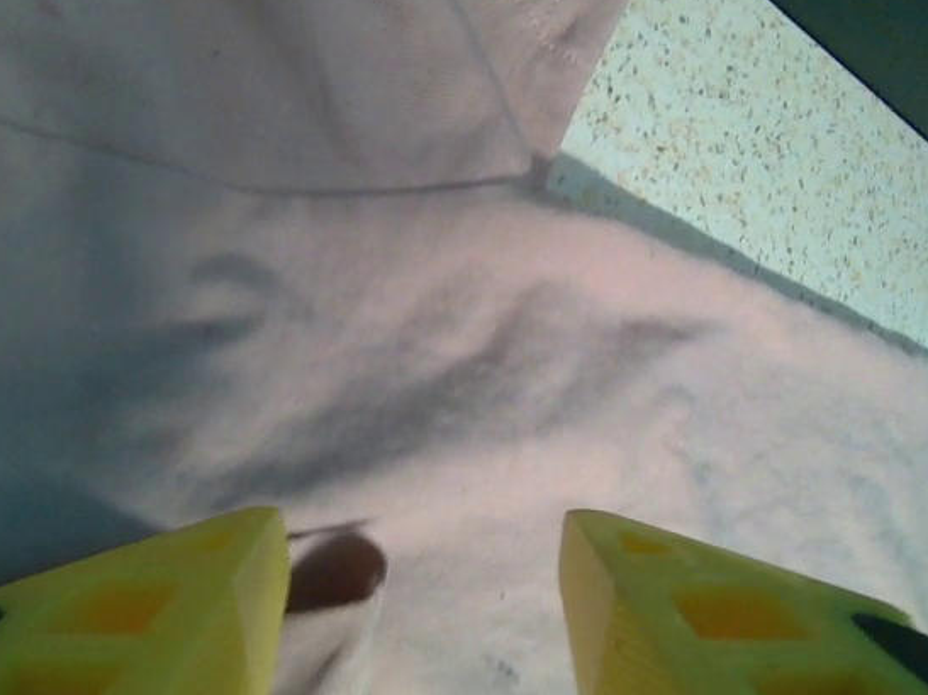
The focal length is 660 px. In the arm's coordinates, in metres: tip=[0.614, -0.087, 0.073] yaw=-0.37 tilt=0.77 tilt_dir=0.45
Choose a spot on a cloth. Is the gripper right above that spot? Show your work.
Cloth: pixel (382, 343)
Going straight down, the gripper lands at: (286, 479)
Error right in the picture ≈ 0.021 m
Error up in the picture ≈ 0.028 m
Picture right, in the arm's axes = (cos(yaw), sin(yaw)) = (cos(-0.37), sin(-0.37)) = (0.932, -0.362)
Picture up, in the arm's axes = (-sin(yaw), cos(yaw)) = (0.362, 0.932)
Move = error right × picture right + error up × picture up = 0.021 × (0.932, -0.362) + 0.028 × (0.362, 0.932) = (0.030, 0.018) m
Goal = tip + move = (0.614, -0.087) + (0.030, 0.018) = (0.644, -0.069) m
Distance to move = √(0.030² + 0.018²) = 0.035 m
Lined up (within 0.02 m)? 0.035 ≥ 0.02, so no
